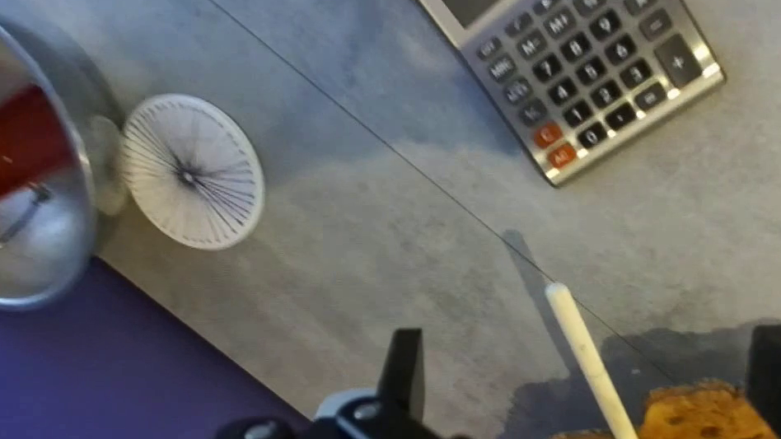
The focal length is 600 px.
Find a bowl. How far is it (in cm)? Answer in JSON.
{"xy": [16, 239], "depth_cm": 41.0}
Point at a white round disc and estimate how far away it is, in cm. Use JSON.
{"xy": [191, 171], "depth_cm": 40.2}
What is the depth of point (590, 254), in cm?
35.8
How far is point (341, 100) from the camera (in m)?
0.36
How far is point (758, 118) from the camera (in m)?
0.31
